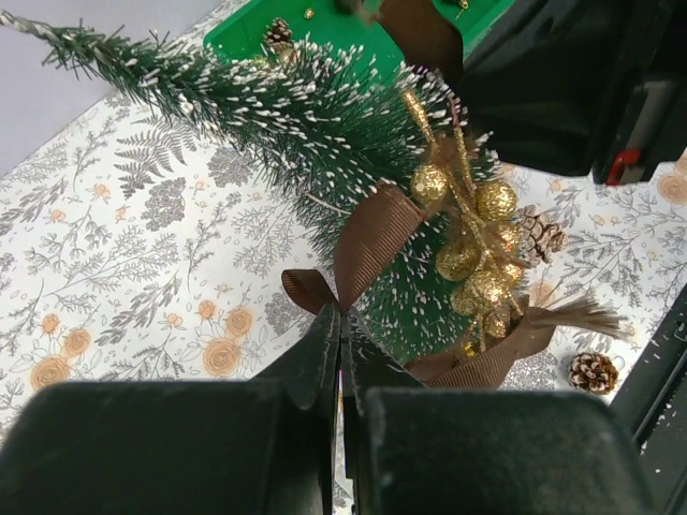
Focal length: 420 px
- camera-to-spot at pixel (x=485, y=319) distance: 0.16 metres.
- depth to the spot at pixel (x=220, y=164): 0.52 metres.
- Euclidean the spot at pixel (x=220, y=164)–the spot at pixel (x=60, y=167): 0.20 metres.
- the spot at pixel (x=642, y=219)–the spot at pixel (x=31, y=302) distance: 0.71 metres.
